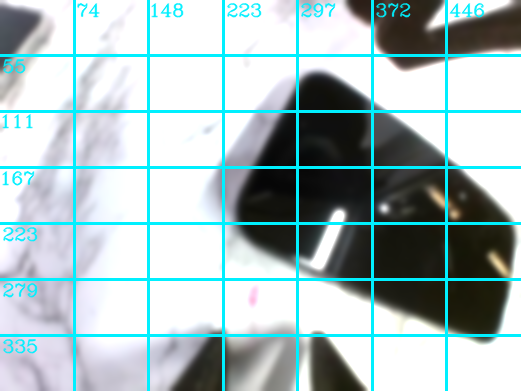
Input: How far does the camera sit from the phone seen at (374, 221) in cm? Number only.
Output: 8.5
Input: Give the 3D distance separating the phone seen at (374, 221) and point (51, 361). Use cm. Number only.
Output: 14.9
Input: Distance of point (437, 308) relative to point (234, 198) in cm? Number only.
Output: 9.0
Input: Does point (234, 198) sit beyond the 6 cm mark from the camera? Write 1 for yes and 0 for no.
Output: 1
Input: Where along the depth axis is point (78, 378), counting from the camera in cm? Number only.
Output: 8.5
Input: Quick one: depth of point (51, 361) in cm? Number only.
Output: 8.4
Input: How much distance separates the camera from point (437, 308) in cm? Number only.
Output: 8.6
